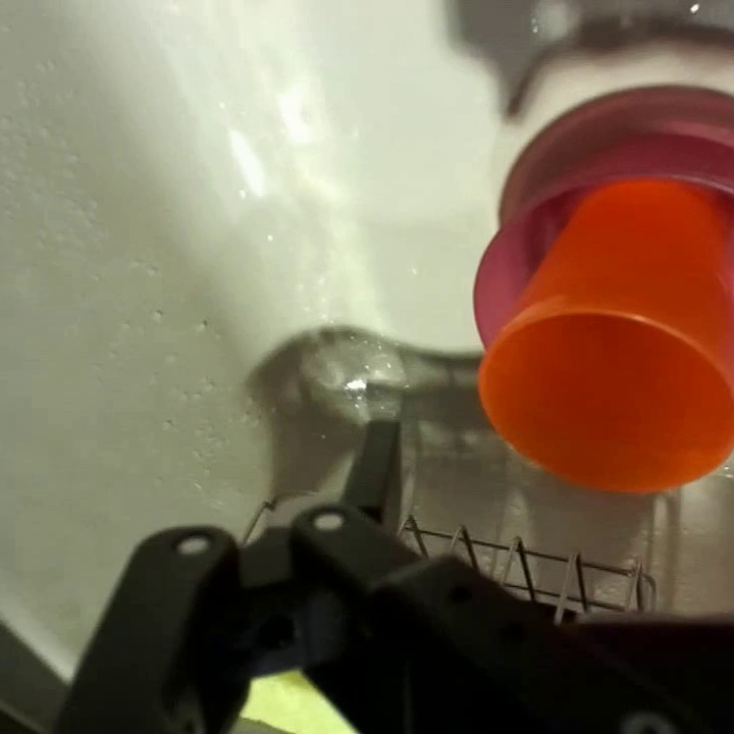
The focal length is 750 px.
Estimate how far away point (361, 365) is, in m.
0.371
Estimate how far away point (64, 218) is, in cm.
25.7
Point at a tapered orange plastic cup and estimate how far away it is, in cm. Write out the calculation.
Position in the image: (607, 375)
Opposite edges: (600, 188), (613, 491)
Span in the image = √((613 − 600)² + (491 − 188)²) = 303 px
Actual span ≈ 9.7 cm
Depth = focal length × actual span / span in the image = 750 × 9.7 / 303 = 24.0 cm
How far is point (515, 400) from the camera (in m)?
0.232
